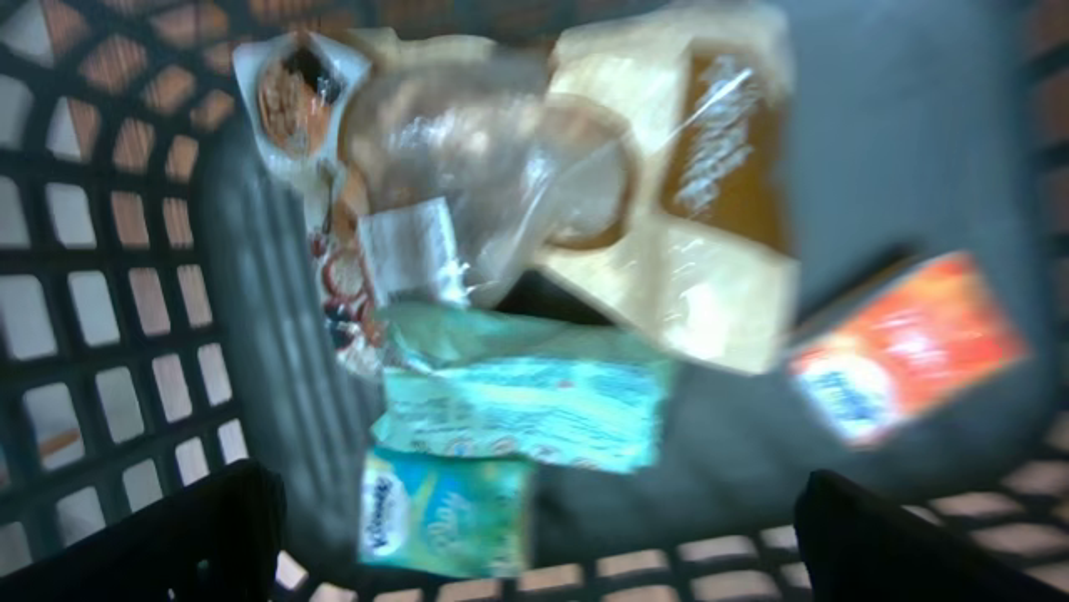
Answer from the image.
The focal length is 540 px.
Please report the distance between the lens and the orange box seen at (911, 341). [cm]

Estimated at 22.3 cm.

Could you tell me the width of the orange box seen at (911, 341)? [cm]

Roughly 5.5 cm.

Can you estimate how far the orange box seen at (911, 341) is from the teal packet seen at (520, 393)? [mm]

Straight line: 164 mm.

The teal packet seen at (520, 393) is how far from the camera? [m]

About 0.226 m from the camera.

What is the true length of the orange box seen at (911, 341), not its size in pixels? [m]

0.089 m.

